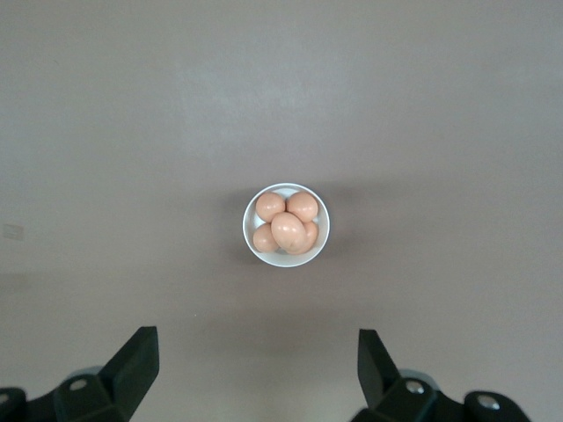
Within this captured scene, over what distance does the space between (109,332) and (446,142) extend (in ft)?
1.978

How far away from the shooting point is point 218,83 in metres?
0.474

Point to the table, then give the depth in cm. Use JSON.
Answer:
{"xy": [257, 362], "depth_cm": 56.5}

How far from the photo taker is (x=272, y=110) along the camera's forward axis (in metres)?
0.482

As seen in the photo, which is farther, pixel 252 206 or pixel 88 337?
pixel 88 337

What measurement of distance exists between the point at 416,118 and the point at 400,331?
33.7 centimetres

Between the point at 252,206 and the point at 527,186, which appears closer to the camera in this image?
the point at 252,206

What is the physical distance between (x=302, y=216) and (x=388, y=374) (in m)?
0.352

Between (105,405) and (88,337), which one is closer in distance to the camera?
(105,405)

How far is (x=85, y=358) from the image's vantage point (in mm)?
560

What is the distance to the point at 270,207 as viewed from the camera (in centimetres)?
45.8

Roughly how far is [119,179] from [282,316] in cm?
32.8

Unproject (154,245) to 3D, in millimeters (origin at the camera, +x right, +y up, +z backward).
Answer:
(-198, -51, -521)

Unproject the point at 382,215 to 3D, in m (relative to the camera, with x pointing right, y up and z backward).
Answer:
(0.149, -0.005, -0.515)

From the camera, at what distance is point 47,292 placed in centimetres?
53.5

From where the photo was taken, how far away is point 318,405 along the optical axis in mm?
583

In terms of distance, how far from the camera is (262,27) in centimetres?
46.0

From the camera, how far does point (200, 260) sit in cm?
52.7
